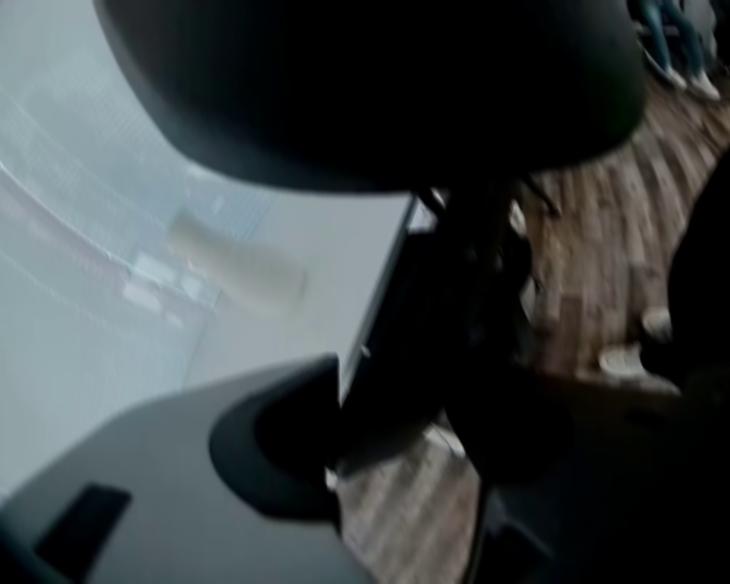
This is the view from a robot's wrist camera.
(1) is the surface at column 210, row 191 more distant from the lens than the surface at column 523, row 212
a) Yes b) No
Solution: b
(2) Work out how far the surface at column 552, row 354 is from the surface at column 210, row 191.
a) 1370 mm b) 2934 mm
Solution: a
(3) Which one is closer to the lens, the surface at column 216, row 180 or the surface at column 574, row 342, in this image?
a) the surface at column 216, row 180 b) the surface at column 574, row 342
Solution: a
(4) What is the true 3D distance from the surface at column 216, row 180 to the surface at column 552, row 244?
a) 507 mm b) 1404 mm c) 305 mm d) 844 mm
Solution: b
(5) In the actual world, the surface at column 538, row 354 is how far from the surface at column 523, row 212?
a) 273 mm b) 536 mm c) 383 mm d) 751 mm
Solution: d
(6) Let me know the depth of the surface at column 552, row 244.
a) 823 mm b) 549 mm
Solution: a
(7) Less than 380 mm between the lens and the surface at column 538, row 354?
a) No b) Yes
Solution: a
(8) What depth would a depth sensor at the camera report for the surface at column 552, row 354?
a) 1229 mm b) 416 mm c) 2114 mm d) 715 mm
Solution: d
